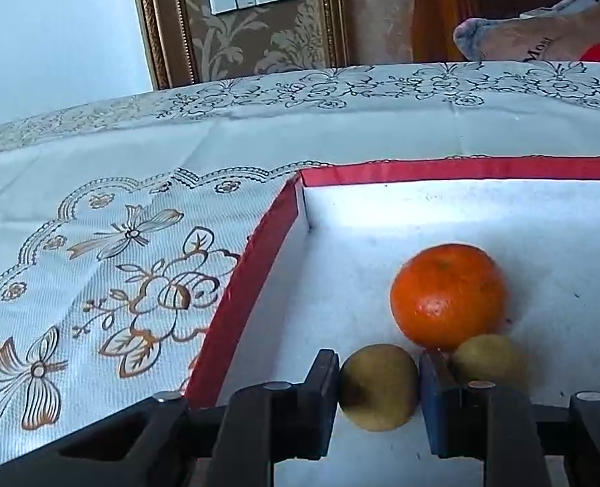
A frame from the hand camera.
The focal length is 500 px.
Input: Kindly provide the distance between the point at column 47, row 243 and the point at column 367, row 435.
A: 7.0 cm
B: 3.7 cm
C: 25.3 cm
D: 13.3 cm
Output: C
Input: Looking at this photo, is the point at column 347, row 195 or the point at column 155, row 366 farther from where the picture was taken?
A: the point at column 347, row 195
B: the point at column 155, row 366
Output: A
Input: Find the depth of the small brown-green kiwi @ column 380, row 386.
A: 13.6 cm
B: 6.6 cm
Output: A
